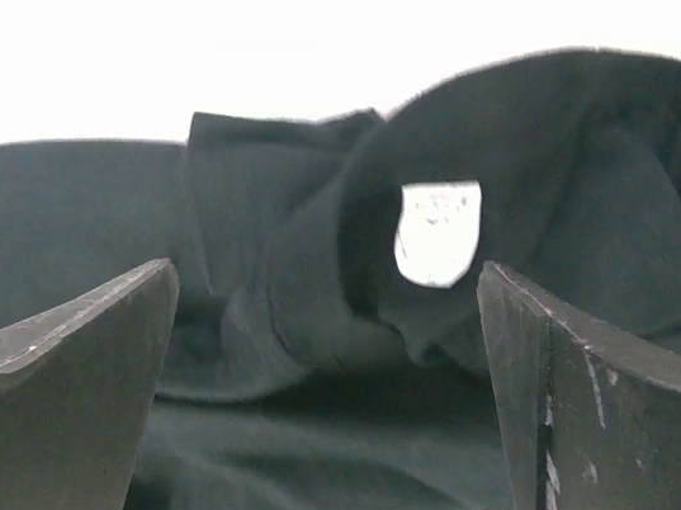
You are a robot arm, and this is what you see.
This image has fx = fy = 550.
The black cloth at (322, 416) sits 8 centimetres from the gripper's fingertips.
